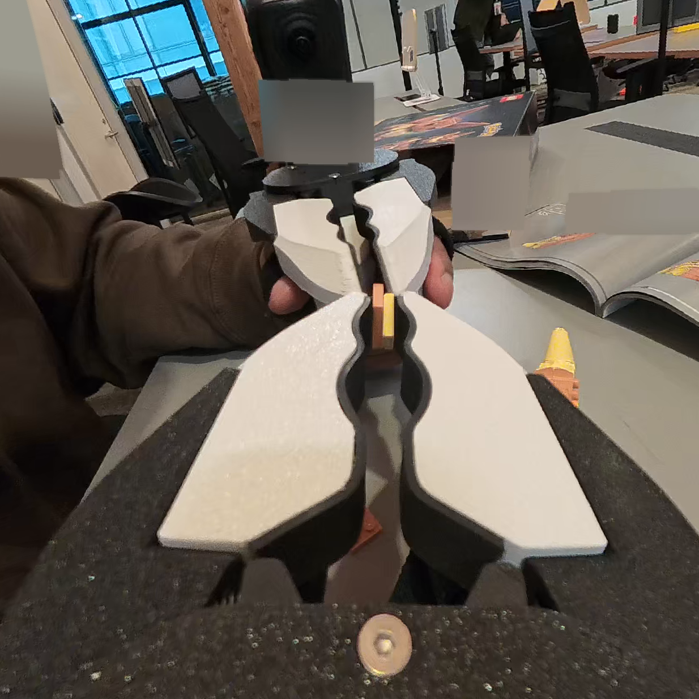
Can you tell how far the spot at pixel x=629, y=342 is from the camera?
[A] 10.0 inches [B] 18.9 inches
[A] 10.0 inches
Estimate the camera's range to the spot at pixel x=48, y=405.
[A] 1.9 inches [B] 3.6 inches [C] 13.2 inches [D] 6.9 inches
[C] 13.2 inches
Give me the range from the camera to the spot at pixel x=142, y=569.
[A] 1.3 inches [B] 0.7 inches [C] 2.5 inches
[C] 2.5 inches
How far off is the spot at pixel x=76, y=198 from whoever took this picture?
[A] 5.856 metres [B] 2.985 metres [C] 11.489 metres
[B] 2.985 metres
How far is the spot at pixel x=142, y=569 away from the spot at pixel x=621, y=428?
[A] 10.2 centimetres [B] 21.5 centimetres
[B] 21.5 centimetres
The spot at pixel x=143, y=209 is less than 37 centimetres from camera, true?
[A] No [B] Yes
[A] No
